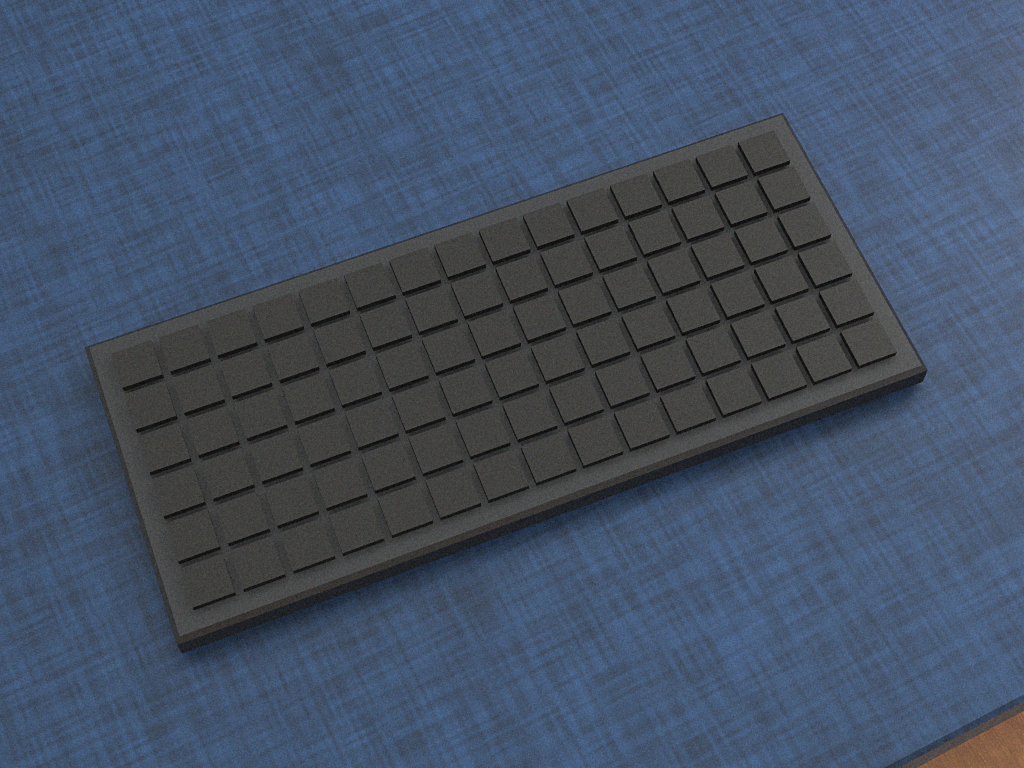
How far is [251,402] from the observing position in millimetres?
648

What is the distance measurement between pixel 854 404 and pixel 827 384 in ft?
0.05

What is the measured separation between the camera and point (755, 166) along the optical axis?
2.273 feet

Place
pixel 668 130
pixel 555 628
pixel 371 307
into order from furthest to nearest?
pixel 668 130
pixel 371 307
pixel 555 628

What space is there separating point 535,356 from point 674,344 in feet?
0.18

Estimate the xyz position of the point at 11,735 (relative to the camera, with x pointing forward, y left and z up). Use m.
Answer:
(0.608, 0.179, -0.126)

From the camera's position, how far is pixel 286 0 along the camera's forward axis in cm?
75.6

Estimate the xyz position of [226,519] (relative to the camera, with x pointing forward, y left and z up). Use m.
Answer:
(0.626, 0.105, -0.050)

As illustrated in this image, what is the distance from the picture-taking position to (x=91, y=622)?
2.057 feet

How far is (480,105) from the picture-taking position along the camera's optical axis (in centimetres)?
72.9

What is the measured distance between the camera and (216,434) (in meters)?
0.64

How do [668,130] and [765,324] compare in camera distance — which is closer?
[765,324]

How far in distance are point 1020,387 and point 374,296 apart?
0.26 metres

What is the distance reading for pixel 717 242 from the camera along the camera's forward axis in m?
0.68

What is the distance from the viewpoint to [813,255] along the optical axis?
26.51 inches

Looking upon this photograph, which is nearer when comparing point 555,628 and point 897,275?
point 555,628

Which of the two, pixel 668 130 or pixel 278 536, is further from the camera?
pixel 668 130

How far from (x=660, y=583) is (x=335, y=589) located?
0.394ft

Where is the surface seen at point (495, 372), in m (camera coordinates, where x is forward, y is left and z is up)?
(0.652, 0.006, 0.004)

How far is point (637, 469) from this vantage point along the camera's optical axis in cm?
63.6

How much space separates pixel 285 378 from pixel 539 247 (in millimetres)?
114

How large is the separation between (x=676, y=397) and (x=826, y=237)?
0.312 ft

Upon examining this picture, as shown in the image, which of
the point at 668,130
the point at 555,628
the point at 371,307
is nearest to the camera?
the point at 555,628
